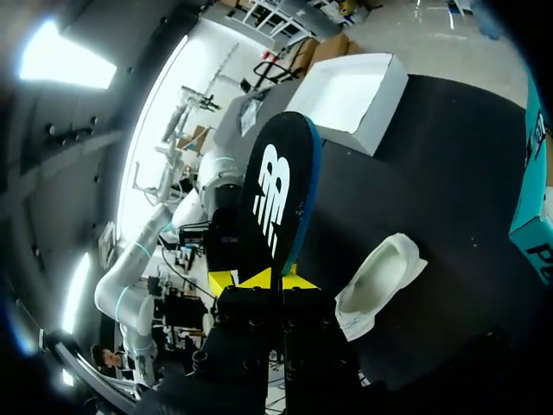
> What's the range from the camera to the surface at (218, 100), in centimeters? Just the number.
355.8
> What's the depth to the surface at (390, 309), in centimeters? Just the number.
26.8
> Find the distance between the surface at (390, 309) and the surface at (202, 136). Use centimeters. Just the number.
441.7
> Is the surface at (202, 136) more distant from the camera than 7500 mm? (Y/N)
N.
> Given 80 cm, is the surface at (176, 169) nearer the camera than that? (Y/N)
N.
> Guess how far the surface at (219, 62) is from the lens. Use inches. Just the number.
135.1
